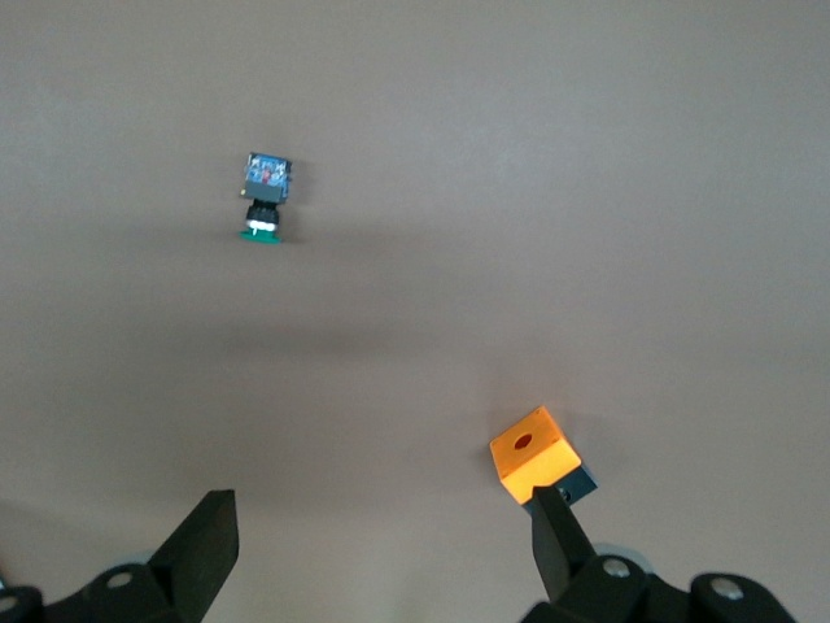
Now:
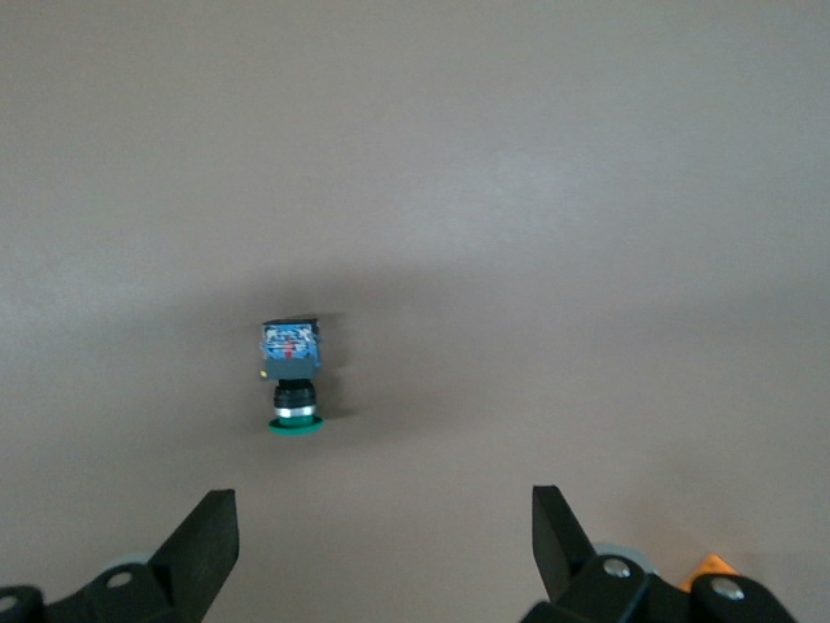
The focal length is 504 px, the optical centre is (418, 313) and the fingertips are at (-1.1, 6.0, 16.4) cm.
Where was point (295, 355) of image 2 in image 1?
[269, 182]
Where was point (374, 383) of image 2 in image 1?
[324, 222]
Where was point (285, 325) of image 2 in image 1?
[267, 158]
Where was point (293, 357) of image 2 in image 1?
[268, 184]
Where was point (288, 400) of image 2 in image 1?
[257, 215]
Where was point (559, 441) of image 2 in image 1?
[451, 296]
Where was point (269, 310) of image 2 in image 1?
[256, 146]
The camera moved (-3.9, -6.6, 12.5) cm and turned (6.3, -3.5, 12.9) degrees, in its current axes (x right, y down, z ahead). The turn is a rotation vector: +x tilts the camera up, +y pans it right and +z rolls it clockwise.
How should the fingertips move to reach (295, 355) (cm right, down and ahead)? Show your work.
Same point in image 1: (269, 182)
Lens distortion: small
With the camera's turn undone = (269, 182) rotated by (-6.3, 3.5, -12.9) degrees = (286, 273)
Disparity in y = 273 - 355 = -82 px
Pixels from centre = 273 - 313 = -40 px
Depth = (focal length * move down - pixels from centre * move ahead) / disparity = (504 * (-6.6) - (-40) * 12.5) / (-82) = (-3326.4 - (-500)) / (-82) = -2826.4 / (-82) = 34.5 cm
Right of the camera = (x - centre x) * depth / focal length = (295 - 418) * 34.5 / 504 = -8.4 cm
Down from the camera = (y - centre y) * depth / focal length = (355 - 313) * 34.5 / 504 = 2.9 cm
Offset = (right, down, depth) - fingertips = (-8.4, 2.9, 34.5) - (-1.1, 6.0, 16.4) = (-7.3, -3.1, 18.1) cm
Between the fingers? no
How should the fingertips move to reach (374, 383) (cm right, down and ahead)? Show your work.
Same point in image 1: (324, 222)
Lens distortion: small
With the camera's turn undone = (324, 222) rotated by (-6.3, 3.5, -12.9) degrees = (345, 298)
Disparity in y = 298 - 383 = -85 px
Pixels from centre = 298 - 313 = -15 px
Depth = (focal length * move down - pixels from centre * move ahead) / disparity = (504 * (-6.6) - (-15) * 12.5) / (-85) = (-3326.4 - (-187.5)) / (-85) = -3138.9 / (-85) = 36.9 cm
Right of the camera = (x - centre x) * depth / focal length = (374 - 418) * 36.9 / 504 = -3.2 cm
Down from the camera = (y - centre y) * depth / focal length = (383 - 313) * 36.9 / 504 = 5.1 cm
Offset = (right, down, depth) - fingertips = (-3.2, 5.1, 36.9) - (-1.1, 6.0, 16.4) = (-2.1, -0.9, 20.5) cm
Between the fingers? no
